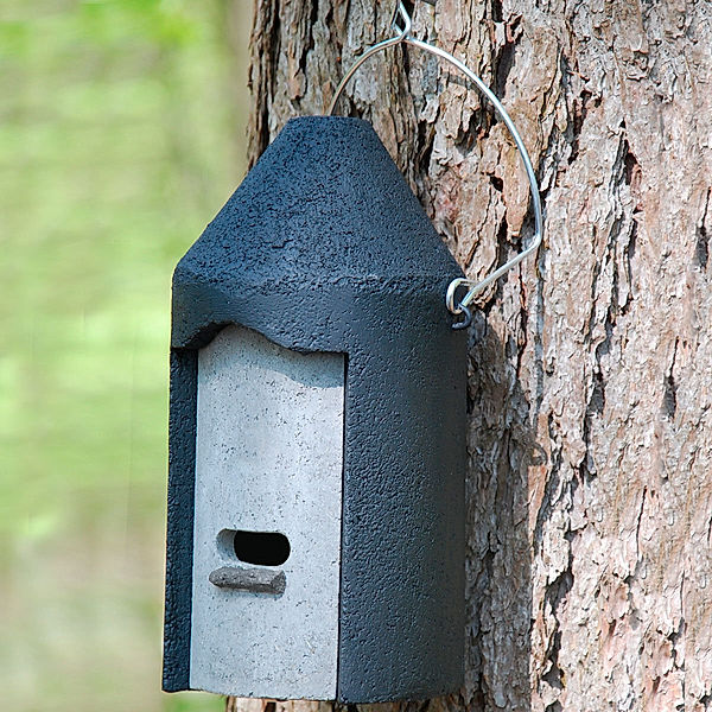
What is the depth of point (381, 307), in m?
2.938
